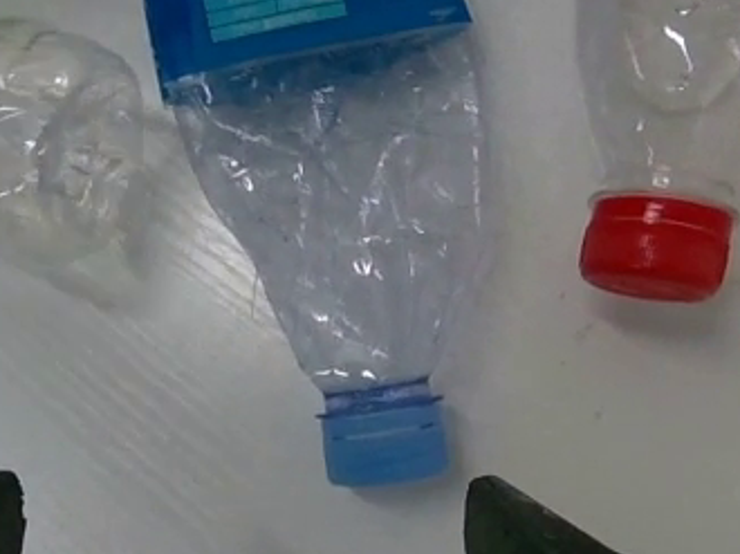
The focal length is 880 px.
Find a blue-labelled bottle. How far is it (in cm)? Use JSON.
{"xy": [310, 28], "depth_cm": 21.5}
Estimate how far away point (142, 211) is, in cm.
25.9
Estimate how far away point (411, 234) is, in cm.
23.1
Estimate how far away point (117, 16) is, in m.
0.263
